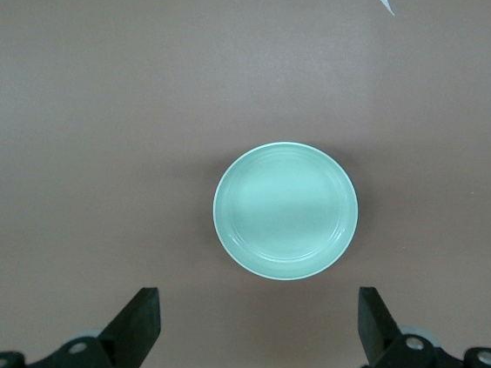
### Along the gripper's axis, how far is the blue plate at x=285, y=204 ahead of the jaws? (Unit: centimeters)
Close to 31.6 cm.

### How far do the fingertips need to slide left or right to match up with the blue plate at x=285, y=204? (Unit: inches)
Should be 0.6 in right.

